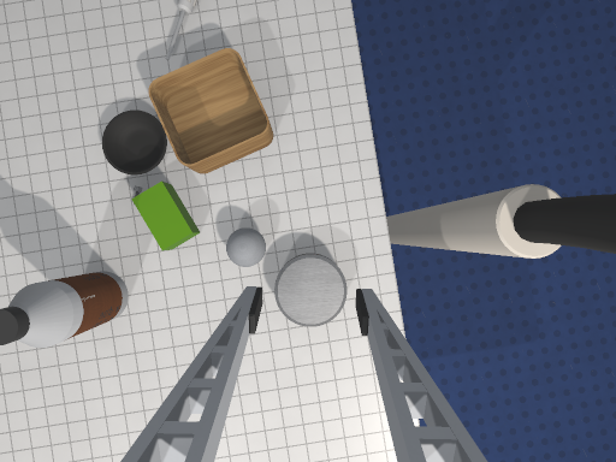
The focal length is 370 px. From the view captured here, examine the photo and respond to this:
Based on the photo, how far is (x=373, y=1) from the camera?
54.21 inches

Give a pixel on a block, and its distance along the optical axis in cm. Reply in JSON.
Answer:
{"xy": [165, 215], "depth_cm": 42.8}

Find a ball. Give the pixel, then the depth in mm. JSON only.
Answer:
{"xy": [246, 247], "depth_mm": 413}

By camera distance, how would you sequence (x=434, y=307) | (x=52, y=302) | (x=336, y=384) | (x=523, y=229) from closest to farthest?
(x=52, y=302) → (x=523, y=229) → (x=336, y=384) → (x=434, y=307)

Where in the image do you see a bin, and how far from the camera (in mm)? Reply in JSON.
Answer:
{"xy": [211, 112], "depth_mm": 458}

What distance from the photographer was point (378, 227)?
18.10 inches

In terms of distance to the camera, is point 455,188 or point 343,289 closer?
point 343,289

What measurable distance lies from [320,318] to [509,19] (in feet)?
4.935

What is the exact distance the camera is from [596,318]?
53.75 inches

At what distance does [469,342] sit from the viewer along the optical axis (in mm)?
1364

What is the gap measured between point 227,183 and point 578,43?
5.186ft

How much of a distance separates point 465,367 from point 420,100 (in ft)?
3.319

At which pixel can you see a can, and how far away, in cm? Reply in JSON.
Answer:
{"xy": [311, 290], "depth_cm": 42.4}

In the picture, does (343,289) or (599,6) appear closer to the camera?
(343,289)

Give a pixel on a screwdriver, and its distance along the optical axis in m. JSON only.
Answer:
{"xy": [184, 10], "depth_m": 0.448}

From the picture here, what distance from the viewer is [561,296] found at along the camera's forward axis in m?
1.366

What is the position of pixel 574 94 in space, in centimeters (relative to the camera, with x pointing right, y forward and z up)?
(100.1, 137.4, 51.3)

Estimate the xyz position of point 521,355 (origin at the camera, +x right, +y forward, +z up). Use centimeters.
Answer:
(79.6, 136.3, -46.4)

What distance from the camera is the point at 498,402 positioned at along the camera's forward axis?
4.467 feet

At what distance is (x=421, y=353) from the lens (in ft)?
4.472

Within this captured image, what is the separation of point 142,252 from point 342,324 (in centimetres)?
26.6

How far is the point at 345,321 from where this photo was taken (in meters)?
0.458

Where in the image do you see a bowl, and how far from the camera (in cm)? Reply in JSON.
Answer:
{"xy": [134, 142], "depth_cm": 45.6}
